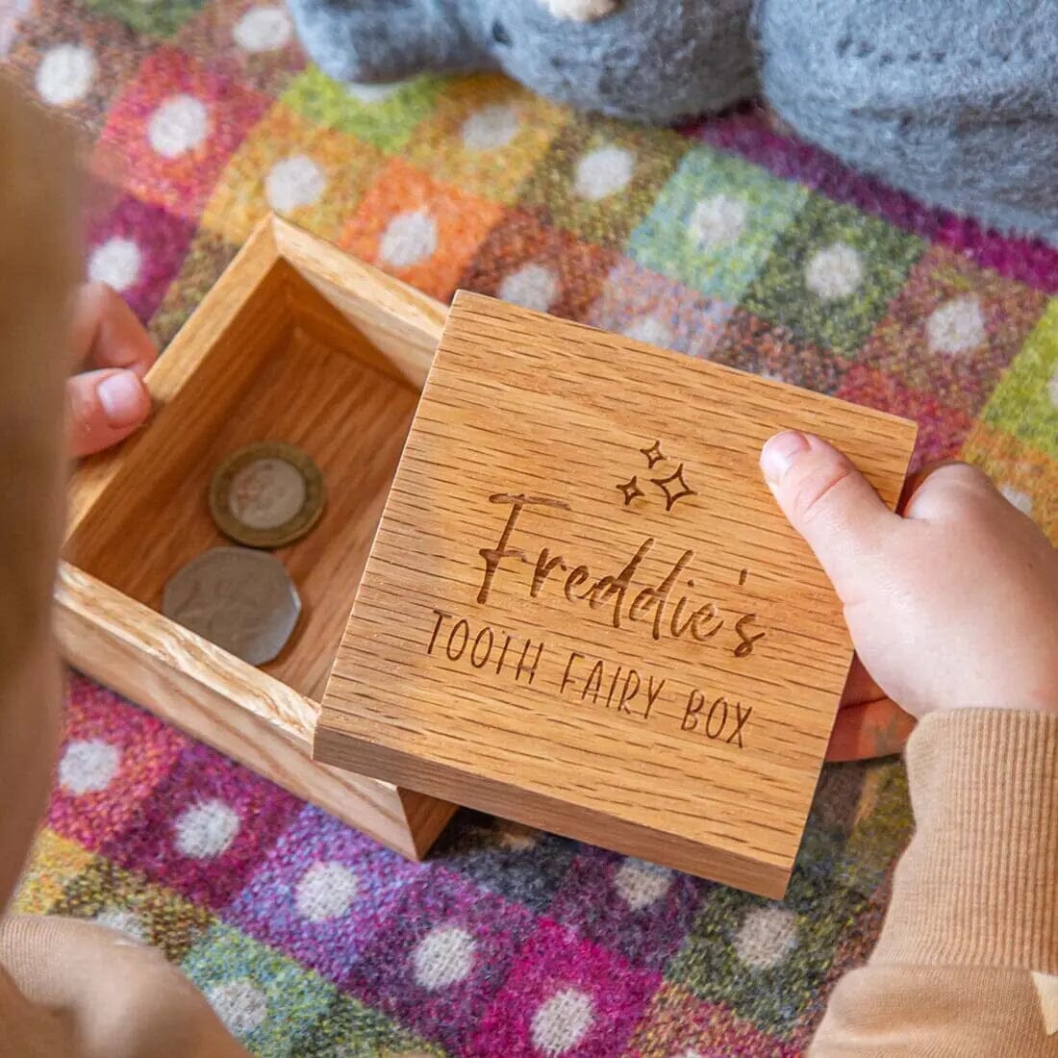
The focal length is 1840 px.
Q1. Say the depth of the oak tooth fairy box near [482, 567].
A) 31.8 cm
B) 15.1 cm
C) 7.2 cm
D) 66.8 cm
A1. A

Q2. What's the depth to the wooden box near [158, 515]?
A) 38.4 cm
B) 79.4 cm
A2. A

Q3. Tell me the distance from the viewpoint to the surface at [34, 313].
A) 13.3 cm
B) 34.4 cm
C) 21.4 cm
A3. C

Q4. How far does the camera sit from the surface at [406, 323]?
A) 36.3 cm
B) 71.6 cm
A4. A

Q5. Check whether the distance from the camera to the coin near [235, 601] exceeds 90 cm.
A) Yes
B) No
A5. B

Q6. what is distance of the surface at [320, 839] to the camera
A) 37.9 cm
B) 17.4 cm
A6. A

Q7. So how far away from us is the surface at [261, 72] in this picture?
A) 101.8 cm
B) 155.3 cm
C) 43.8 cm
D) 66.8 cm
A7. C

